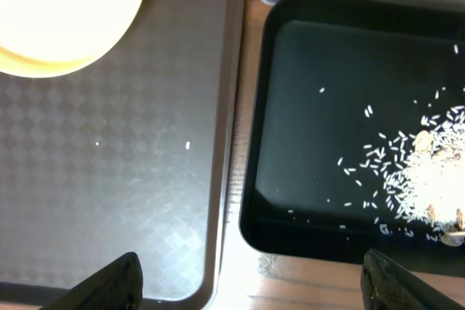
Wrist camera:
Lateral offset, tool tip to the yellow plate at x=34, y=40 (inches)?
7 in to the left
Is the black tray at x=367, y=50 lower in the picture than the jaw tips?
No
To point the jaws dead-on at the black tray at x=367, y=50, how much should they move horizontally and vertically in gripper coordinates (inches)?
4 in to the right; 2 in up
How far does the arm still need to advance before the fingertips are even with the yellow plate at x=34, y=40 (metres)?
Roughly 0.18 m
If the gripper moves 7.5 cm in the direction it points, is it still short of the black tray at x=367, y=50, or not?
Yes
